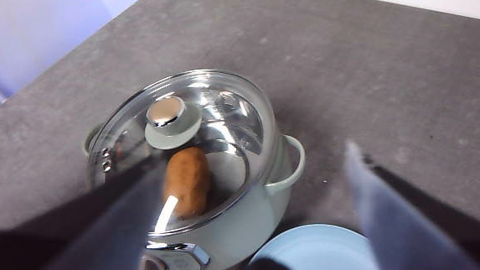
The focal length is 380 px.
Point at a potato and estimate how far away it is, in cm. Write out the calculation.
Pixel: (188, 183)
Edge pixels: (164, 182), (209, 182)
Apparent size = 209 - 164 = 45 px
Actual size ≈ 5.6 cm
Depth = focal length × actual size / apparent size = 380 × 5.6 / 45 = 47.3 cm
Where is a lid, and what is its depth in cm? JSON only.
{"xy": [212, 113], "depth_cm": 56.3}
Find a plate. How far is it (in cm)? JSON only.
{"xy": [325, 256], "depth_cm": 46.3}
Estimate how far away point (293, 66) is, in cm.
71.0
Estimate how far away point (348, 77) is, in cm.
66.2
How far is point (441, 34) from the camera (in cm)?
68.2
